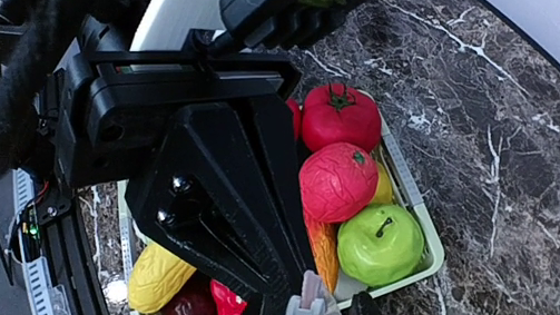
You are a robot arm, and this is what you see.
How far is the tomato located at (x=340, y=115) from the green apple located at (x=379, y=244) (cm)?
Roughly 12.0 centimetres
From this photo, how wide is the green apple (cm)?
Roughly 7.4 centimetres
